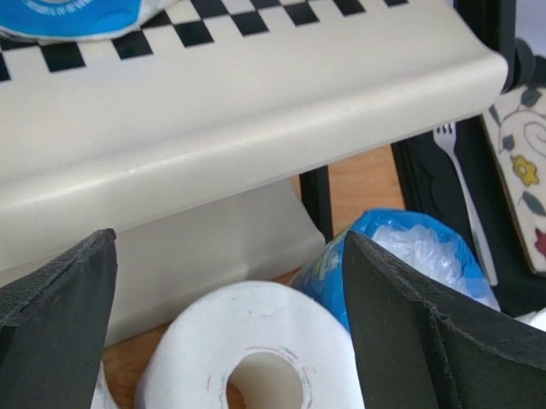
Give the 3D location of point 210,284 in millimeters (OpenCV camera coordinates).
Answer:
(-44, 55, 360)

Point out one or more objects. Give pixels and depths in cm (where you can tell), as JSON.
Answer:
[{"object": "blue-wrapped roll", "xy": [410, 255]}, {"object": "bare white roll", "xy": [253, 388], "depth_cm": 28.4}]

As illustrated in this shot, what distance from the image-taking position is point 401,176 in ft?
1.593

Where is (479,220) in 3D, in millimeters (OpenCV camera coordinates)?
(183, 14, 480)

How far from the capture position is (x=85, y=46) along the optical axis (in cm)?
17.2

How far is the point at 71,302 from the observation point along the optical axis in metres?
0.103

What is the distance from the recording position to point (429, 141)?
507mm

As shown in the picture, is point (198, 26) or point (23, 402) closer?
point (23, 402)

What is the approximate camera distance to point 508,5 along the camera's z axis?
0.228 m

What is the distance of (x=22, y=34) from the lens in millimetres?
162

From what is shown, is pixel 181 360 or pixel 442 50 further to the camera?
pixel 181 360

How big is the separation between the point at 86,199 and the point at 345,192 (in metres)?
0.333

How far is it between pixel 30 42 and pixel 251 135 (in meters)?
0.080

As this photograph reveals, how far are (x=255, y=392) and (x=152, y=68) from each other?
18.4cm

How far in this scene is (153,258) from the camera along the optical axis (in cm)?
35.4

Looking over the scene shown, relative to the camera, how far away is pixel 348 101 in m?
0.195

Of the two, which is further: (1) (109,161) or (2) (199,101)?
(2) (199,101)
